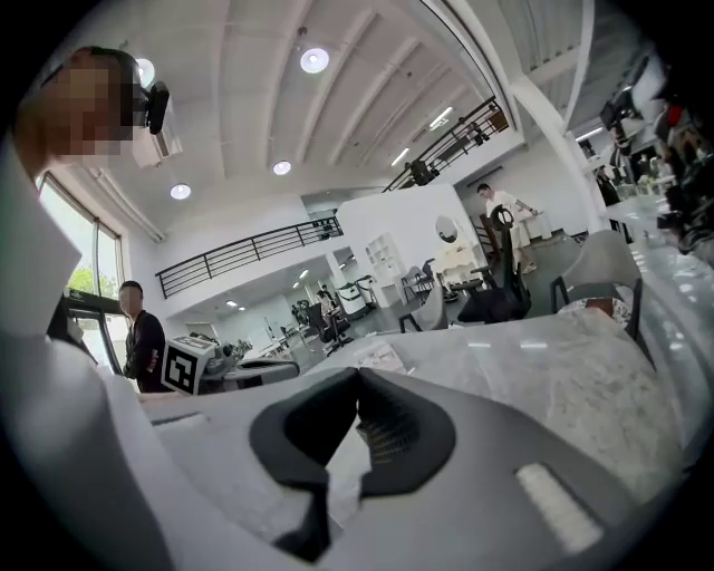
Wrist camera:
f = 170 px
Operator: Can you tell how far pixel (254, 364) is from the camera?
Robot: It's 0.24 meters away.
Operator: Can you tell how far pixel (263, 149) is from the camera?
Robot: It's 4.31 meters away.
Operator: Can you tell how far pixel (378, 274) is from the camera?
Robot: It's 5.21 meters away.
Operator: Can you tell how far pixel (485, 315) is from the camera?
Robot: It's 1.10 meters away.
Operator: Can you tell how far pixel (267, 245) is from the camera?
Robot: It's 4.99 meters away.
